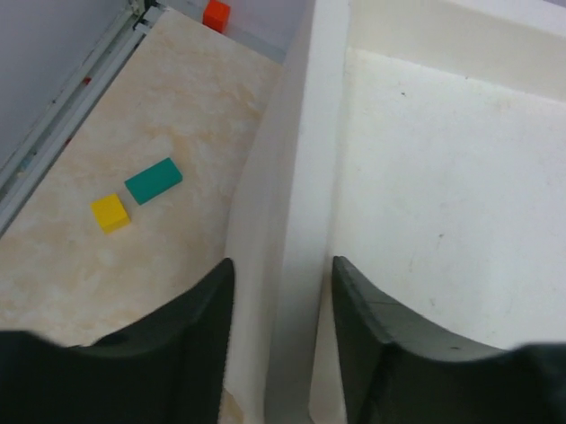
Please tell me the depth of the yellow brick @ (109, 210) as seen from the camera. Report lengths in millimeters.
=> The camera is 348 millimeters from the yellow brick @ (109, 210).
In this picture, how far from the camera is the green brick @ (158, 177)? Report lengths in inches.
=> The camera is 15.0 inches from the green brick @ (158, 177).
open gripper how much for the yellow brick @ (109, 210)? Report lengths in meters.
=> That'd be about 0.026 meters.
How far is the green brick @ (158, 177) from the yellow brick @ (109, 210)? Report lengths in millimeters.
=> 58 millimeters or so.
